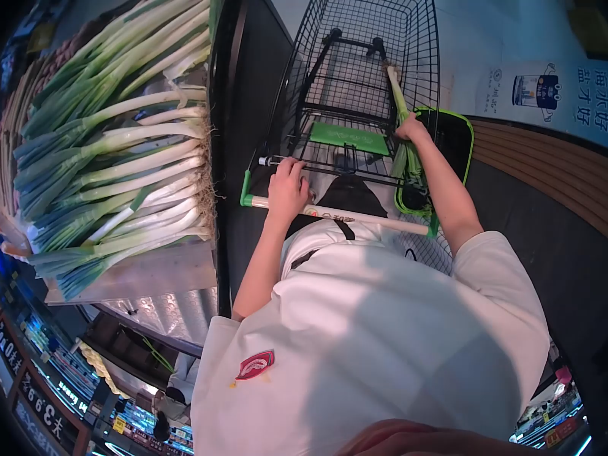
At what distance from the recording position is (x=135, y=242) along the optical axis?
51.5 cm

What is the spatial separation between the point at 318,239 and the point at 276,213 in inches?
4.37

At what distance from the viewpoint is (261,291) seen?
0.47m

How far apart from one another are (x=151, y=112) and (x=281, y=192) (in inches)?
15.96

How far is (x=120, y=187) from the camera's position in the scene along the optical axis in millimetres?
445

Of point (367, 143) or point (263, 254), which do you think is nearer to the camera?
point (263, 254)

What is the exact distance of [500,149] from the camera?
0.69 metres

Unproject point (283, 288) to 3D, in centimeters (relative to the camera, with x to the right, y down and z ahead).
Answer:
(-4.0, 11.6, 43.7)

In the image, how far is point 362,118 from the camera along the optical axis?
936 millimetres

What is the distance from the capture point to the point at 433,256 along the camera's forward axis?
1030 mm

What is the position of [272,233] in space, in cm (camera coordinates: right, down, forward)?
(-6.8, 1.2, 50.5)

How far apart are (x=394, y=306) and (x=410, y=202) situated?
1.04m

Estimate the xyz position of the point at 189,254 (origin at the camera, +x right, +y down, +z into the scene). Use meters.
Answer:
(-0.368, 0.084, 0.684)

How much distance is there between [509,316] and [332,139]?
26.95 inches

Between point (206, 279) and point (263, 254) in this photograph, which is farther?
point (206, 279)

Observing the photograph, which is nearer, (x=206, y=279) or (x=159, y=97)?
(x=159, y=97)

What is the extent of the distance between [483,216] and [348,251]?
2.661 feet

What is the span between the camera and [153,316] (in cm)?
73.4

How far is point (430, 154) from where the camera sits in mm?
440

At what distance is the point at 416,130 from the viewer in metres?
0.48

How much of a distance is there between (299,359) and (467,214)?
0.40 m
